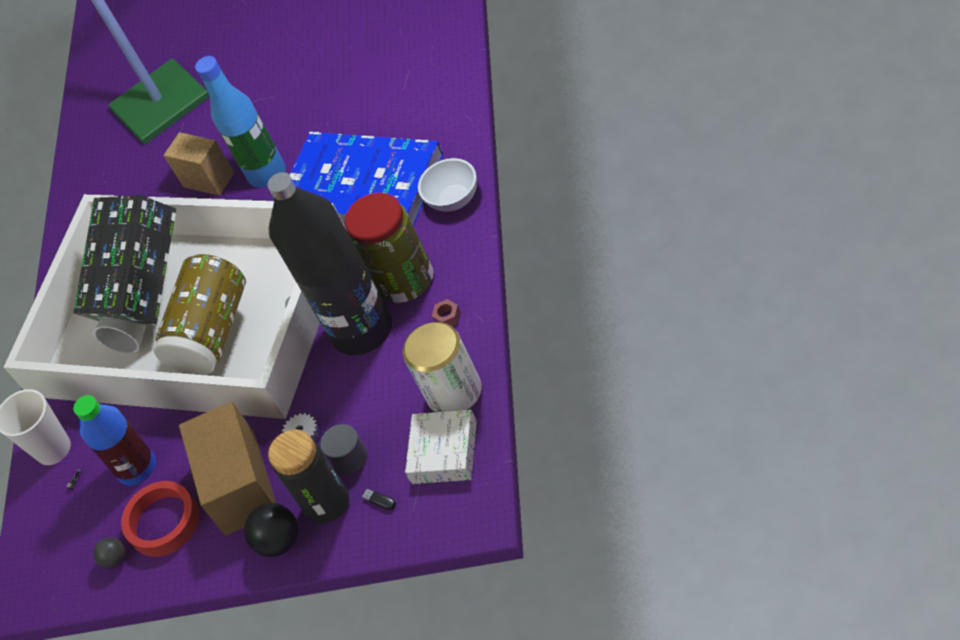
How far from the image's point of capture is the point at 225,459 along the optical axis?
2.118 metres

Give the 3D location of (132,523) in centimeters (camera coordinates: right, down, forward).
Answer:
(-44.6, 26.1, 218.4)

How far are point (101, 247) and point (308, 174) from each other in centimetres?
31.4

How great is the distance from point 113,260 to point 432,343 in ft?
1.634

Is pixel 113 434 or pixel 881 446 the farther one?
pixel 881 446

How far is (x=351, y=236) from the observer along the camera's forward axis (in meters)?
2.200

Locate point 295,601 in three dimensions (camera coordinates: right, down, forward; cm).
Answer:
(-34.0, 51.8, 313.5)

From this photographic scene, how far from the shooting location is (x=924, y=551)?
286.5 centimetres

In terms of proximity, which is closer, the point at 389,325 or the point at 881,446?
the point at 389,325

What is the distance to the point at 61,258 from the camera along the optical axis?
2407 mm

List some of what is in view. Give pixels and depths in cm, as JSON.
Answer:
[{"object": "box", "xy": [199, 163], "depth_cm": 244.5}, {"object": "plug", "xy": [379, 499], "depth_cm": 210.8}]

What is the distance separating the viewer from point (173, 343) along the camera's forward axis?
2211 mm

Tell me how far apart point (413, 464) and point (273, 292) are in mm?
395

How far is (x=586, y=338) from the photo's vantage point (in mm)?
3304

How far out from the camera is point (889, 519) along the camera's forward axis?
9.566 ft

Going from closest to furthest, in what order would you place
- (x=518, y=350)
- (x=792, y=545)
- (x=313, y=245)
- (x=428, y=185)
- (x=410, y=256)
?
(x=313, y=245)
(x=410, y=256)
(x=428, y=185)
(x=792, y=545)
(x=518, y=350)

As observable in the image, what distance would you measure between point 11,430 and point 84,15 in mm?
867

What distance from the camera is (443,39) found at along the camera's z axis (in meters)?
2.569
